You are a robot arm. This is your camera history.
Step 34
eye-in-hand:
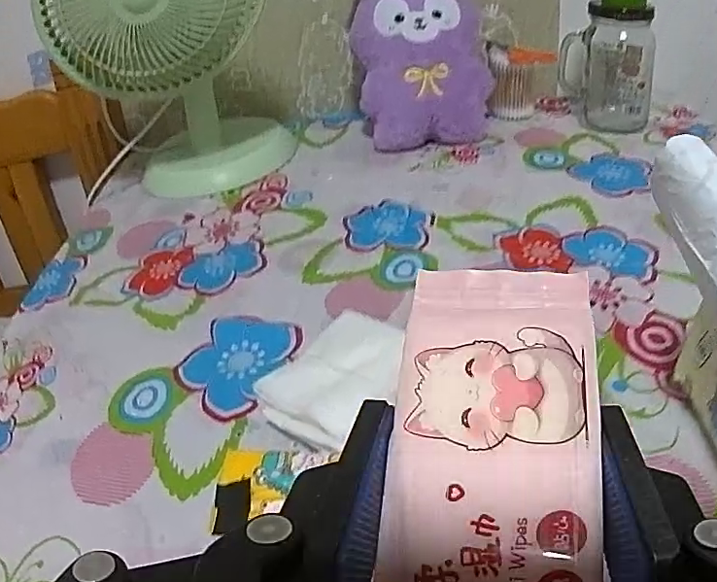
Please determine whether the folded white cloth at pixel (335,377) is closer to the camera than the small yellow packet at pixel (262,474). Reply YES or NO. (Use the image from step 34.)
NO.
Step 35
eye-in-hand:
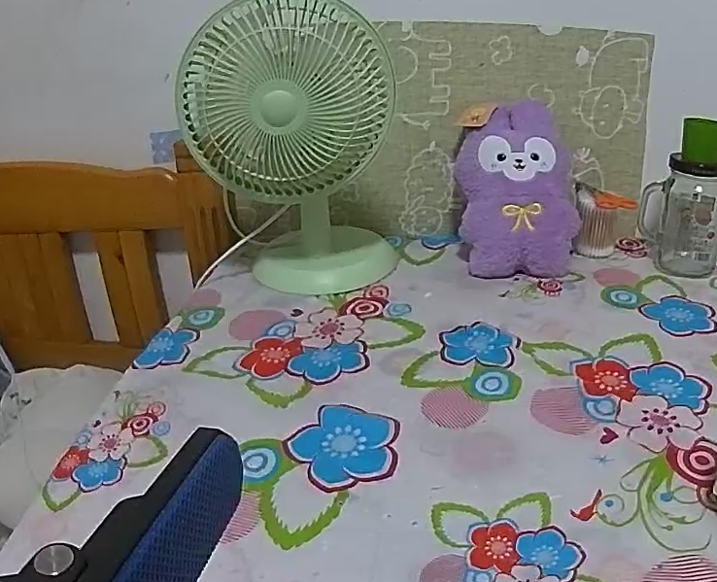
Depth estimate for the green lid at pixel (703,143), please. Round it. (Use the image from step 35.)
23 inches.
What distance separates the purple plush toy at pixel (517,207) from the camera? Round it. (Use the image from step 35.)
25 inches.
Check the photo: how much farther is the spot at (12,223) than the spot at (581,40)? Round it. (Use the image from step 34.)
8 inches.
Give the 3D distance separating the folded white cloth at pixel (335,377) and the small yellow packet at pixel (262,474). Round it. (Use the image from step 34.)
3 inches.
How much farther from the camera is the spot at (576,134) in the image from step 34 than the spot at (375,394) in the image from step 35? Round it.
4 inches.
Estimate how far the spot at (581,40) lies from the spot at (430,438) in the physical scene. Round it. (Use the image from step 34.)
23 inches.
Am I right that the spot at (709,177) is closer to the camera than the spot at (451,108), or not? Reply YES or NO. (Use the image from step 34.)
YES.
